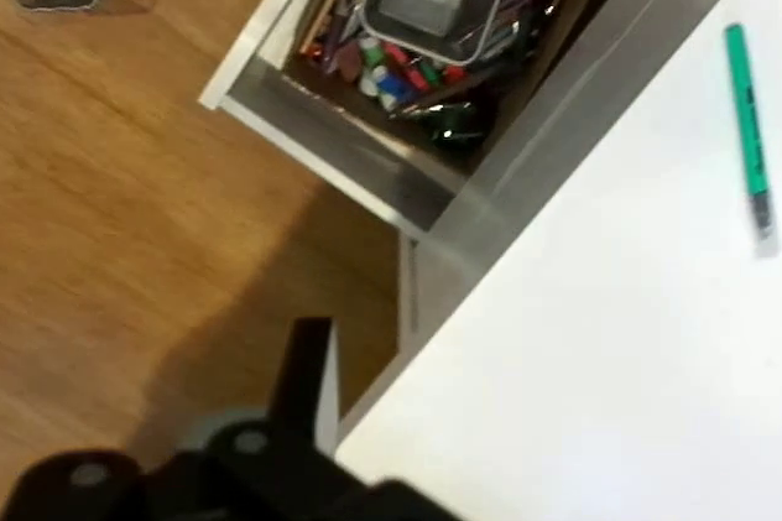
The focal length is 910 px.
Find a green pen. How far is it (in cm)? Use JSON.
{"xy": [757, 187], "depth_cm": 51.2}
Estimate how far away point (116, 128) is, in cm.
124.5
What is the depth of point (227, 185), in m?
1.278
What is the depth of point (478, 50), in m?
0.771
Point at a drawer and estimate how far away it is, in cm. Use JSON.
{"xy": [389, 175], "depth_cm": 89.0}
